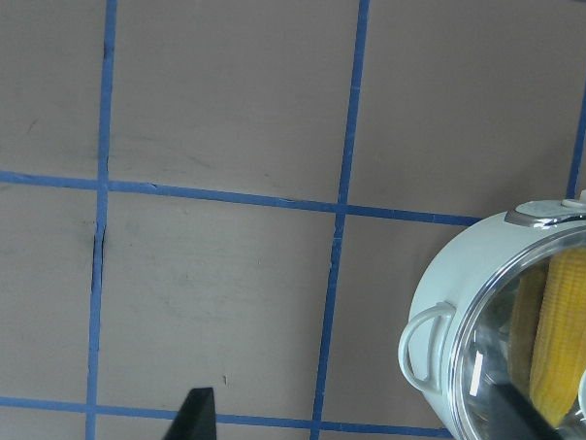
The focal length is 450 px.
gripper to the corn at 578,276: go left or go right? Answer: right
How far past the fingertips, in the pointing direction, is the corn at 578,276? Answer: 0.229 m
